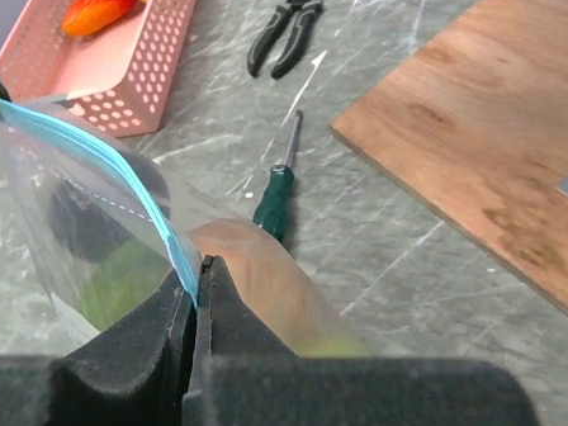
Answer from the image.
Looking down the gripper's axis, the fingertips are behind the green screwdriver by 18.8 centimetres.
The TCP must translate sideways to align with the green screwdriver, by 4.3 centimetres right.
